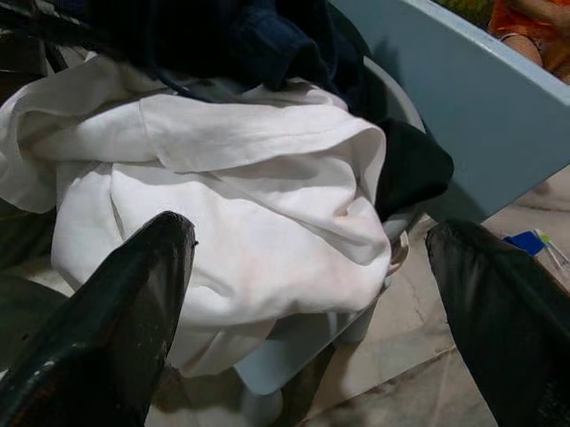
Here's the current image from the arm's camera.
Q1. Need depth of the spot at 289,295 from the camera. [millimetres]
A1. 190 millimetres

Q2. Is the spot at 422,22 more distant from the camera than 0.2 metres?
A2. Yes

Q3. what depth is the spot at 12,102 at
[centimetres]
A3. 22.3 centimetres

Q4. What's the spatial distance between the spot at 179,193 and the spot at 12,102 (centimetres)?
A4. 12.2 centimetres

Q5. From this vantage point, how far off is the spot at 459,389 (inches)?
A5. 31.4 inches

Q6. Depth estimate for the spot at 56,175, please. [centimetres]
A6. 25.4 centimetres

